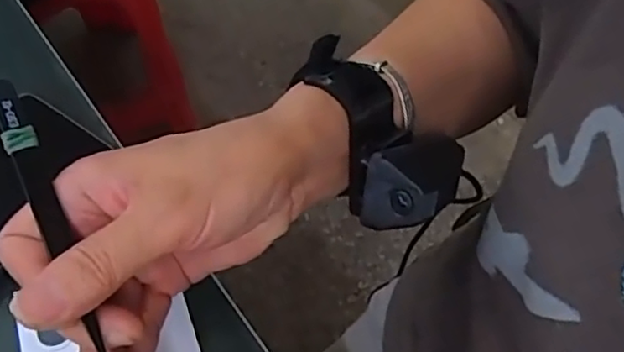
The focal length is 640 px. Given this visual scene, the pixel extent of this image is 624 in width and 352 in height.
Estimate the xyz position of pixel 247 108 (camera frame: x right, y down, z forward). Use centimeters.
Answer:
(-13.6, -14.1, 131.0)

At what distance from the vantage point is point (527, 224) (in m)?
0.275

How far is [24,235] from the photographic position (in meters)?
0.240

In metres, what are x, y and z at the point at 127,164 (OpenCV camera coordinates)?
(-0.073, -0.005, 0.246)

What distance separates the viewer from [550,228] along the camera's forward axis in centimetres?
26.4

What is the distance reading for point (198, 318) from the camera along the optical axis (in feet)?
0.945

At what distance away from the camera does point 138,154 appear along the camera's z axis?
9.85 inches

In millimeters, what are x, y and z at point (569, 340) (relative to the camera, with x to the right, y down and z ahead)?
(100, 64, 257)

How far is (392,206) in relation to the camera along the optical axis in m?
0.271

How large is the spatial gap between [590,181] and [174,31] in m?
1.261

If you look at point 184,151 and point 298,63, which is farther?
point 298,63

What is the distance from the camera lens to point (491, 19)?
363mm

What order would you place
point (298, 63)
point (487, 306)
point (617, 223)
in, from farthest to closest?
point (298, 63) > point (487, 306) > point (617, 223)

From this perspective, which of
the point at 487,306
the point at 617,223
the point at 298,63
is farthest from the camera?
the point at 298,63

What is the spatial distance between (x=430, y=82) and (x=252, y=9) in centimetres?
118.0

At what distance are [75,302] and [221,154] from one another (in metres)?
0.074

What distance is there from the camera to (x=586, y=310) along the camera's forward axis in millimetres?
250

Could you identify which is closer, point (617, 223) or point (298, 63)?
point (617, 223)

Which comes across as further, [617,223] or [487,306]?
[487,306]

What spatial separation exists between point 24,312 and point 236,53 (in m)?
1.210

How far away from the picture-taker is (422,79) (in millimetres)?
342

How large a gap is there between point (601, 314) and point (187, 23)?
1297 millimetres
